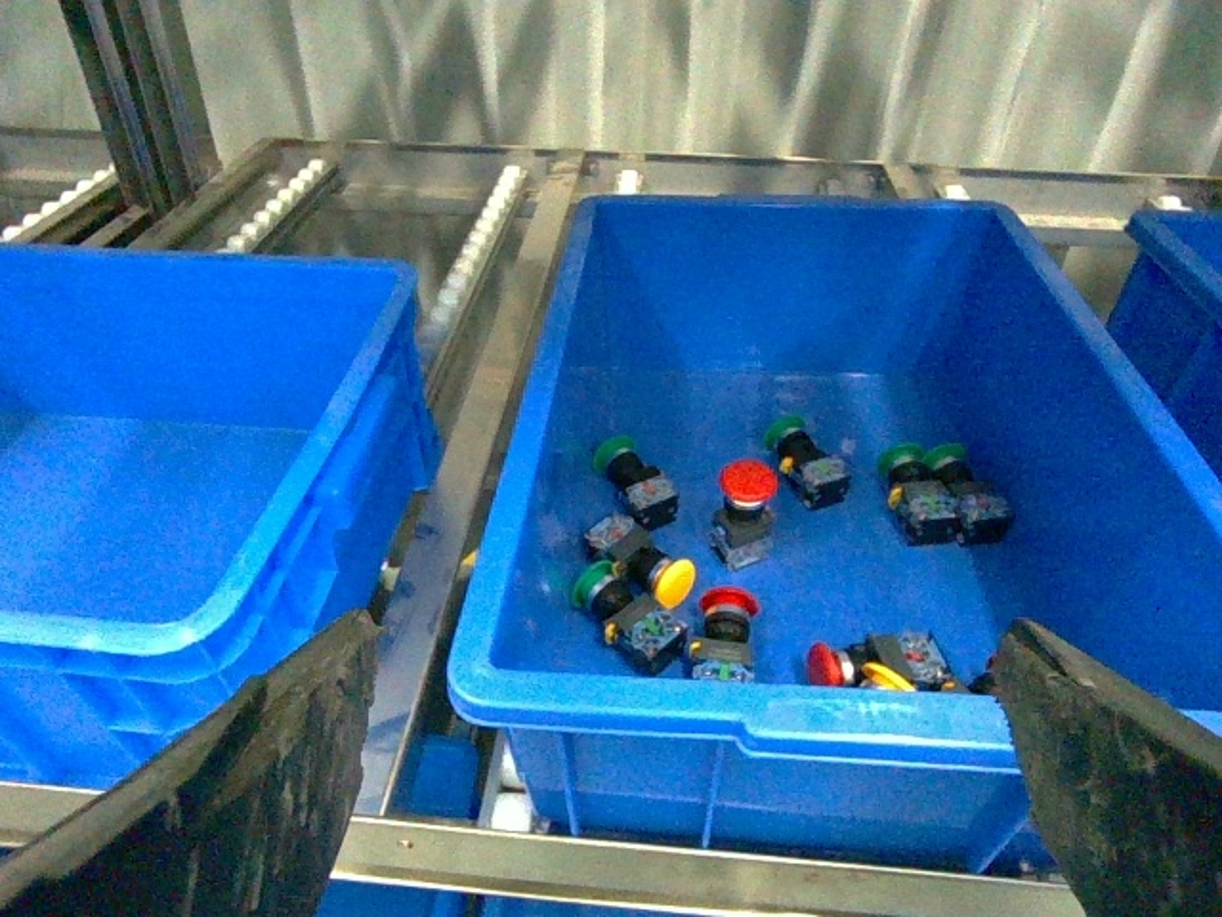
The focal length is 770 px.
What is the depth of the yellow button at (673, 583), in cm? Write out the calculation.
Actual span: about 3.4 cm
Endpoints: (657, 600), (692, 565)
Apparent span = sqrt((692 - 657)^2 + (600 - 565)^2) = 49 px
Depth = focal length * actual span / apparent span = 770 * 3.4 / 49 = 53.4 cm
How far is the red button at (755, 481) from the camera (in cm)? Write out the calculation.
Actual span: about 3.8 cm
Endpoints: (720, 481), (776, 481)
Apparent span = 776 - 720 = 56 px
Depth = focal length * actual span / apparent span = 770 * 3.8 / 56 = 52.2 cm
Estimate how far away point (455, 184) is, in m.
1.06
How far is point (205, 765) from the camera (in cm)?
6.9
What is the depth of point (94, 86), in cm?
89.8
